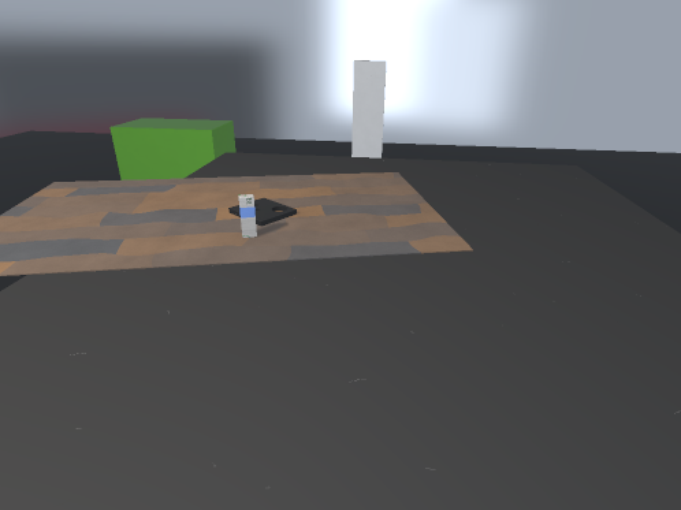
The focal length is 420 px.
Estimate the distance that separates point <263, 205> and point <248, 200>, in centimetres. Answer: ~11.8 centimeters.
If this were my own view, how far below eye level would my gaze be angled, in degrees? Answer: ~27 deg.
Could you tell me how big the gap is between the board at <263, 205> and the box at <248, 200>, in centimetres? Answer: ~2.8 centimeters.
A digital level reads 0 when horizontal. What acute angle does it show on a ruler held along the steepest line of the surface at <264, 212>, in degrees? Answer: ~1 deg.
